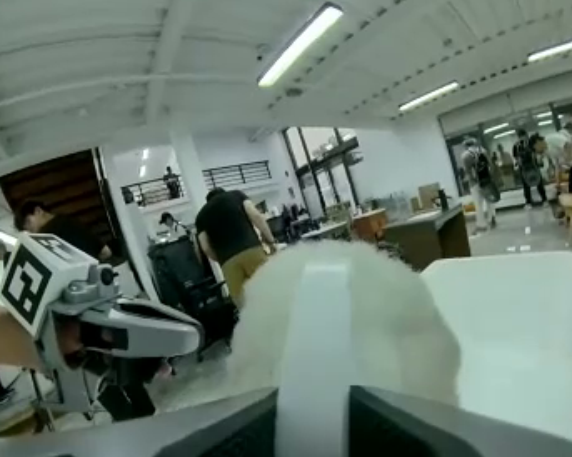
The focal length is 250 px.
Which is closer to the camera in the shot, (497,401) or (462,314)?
(497,401)

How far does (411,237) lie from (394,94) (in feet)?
12.175

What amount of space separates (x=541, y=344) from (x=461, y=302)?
1.456 feet

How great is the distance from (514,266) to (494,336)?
0.368 m

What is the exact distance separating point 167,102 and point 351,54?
7.158 feet

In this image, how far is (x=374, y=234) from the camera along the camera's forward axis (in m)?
4.313

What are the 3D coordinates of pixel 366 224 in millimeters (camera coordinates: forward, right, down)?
(4371, 1425, -90)

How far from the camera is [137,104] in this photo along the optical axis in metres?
2.644

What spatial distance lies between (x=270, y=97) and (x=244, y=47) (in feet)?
4.009

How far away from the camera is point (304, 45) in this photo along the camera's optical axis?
2.081 m

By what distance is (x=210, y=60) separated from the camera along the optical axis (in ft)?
7.912

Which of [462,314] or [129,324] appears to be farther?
[462,314]

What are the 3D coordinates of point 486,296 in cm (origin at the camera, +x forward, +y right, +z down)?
(96.1, 96.5, 30.9)

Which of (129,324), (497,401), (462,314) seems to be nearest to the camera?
(129,324)

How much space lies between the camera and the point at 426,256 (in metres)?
1.684

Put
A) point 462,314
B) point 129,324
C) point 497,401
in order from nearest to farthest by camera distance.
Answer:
point 129,324 < point 497,401 < point 462,314

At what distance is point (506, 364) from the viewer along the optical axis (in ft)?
2.518

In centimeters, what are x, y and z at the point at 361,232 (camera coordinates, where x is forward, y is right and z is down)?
(443.7, 135.4, 6.3)

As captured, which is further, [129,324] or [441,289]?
[441,289]

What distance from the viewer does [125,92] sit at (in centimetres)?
235.9

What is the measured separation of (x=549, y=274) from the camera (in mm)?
708

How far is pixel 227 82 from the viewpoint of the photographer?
2873 millimetres

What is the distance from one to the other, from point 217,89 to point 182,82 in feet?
1.574
